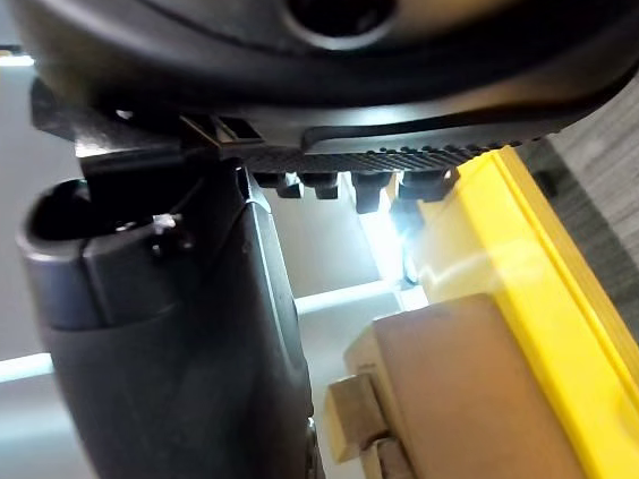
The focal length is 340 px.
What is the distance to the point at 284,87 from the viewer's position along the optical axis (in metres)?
0.050

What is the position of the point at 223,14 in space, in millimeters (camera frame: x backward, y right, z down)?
(-44, -12, -29)

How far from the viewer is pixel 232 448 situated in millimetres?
64

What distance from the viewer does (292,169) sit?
0.293 ft

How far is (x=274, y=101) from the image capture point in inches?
2.01

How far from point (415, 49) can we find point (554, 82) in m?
0.022

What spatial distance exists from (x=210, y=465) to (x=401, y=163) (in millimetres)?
76

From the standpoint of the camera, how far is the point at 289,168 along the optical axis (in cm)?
8.8

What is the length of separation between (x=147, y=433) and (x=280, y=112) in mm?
56

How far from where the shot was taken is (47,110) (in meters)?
0.059

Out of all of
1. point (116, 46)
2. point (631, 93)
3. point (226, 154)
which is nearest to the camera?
point (116, 46)

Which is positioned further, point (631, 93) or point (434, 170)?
point (631, 93)

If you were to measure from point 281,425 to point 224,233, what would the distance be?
0.046 meters

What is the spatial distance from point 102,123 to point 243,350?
4.6cm

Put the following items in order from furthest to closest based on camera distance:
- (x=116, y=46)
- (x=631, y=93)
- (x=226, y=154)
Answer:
(x=631, y=93) > (x=226, y=154) > (x=116, y=46)

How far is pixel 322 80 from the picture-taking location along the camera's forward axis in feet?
0.164

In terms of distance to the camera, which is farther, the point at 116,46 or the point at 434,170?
the point at 434,170

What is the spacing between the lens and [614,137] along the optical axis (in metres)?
0.691

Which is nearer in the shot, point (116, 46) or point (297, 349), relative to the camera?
point (116, 46)

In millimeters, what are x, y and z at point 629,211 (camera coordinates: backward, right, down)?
(-697, 626, -57)

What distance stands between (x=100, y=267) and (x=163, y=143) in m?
0.023

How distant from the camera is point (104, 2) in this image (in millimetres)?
42

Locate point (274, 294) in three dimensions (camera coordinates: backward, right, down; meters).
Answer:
(-0.081, -0.011, 0.013)
